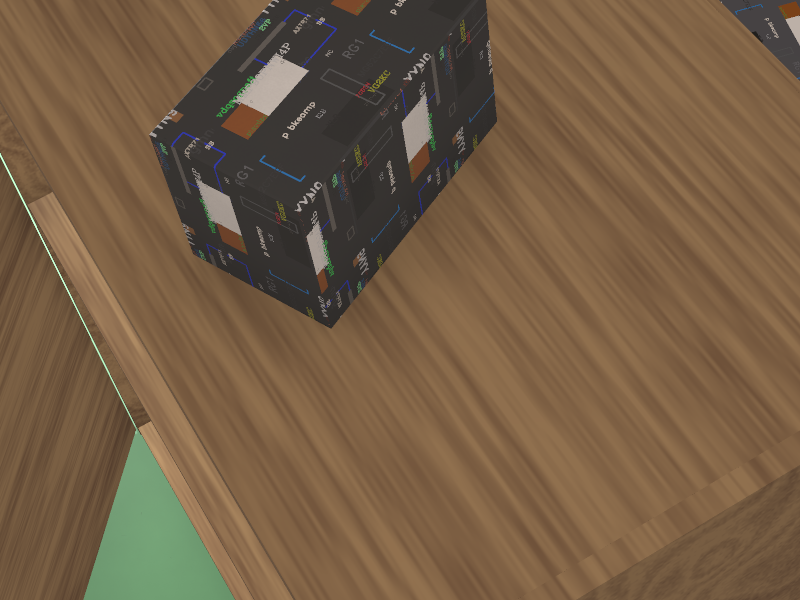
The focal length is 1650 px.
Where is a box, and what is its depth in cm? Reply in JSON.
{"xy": [327, 140], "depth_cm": 57.3}
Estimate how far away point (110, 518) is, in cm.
126.4
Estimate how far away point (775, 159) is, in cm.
64.2
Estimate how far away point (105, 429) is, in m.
1.236
